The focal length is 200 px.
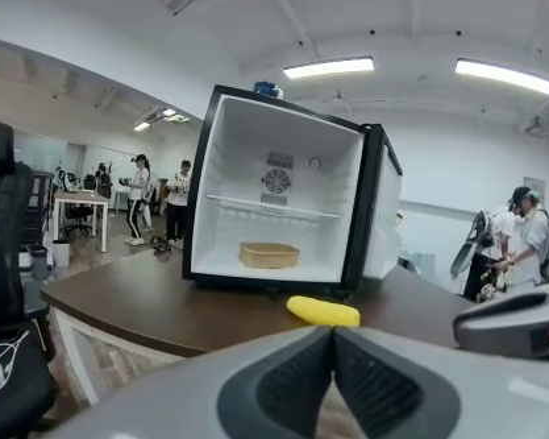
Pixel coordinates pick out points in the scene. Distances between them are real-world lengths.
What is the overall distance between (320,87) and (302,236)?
3662mm

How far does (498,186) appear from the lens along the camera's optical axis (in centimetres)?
194.0

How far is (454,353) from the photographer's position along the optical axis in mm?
46

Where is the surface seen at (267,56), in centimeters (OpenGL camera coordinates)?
(-25.0, 274.2, -290.9)

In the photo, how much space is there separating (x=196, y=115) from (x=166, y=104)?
50.3 cm

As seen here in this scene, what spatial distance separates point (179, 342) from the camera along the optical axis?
292mm

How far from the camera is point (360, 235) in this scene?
482mm

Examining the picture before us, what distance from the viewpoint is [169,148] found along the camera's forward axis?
196.43 inches

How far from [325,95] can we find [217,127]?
3814 mm

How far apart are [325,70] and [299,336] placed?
309.7 centimetres

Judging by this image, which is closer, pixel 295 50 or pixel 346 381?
pixel 346 381

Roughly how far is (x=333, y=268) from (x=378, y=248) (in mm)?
143

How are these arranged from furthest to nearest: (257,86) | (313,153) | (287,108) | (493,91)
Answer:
(493,91), (313,153), (257,86), (287,108)

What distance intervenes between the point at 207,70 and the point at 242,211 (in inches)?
131.87

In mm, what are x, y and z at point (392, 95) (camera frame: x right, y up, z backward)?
(1975, 2271, -2805)

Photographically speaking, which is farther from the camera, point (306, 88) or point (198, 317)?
point (306, 88)

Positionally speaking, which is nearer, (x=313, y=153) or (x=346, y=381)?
(x=346, y=381)

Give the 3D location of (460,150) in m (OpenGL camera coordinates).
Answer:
(3.070, 1.251, -2.366)

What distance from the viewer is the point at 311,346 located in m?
0.084

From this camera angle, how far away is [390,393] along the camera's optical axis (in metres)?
0.050

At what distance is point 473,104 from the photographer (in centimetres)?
202.8

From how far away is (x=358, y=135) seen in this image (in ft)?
1.641

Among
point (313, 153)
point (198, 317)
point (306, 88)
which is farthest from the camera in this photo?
point (306, 88)
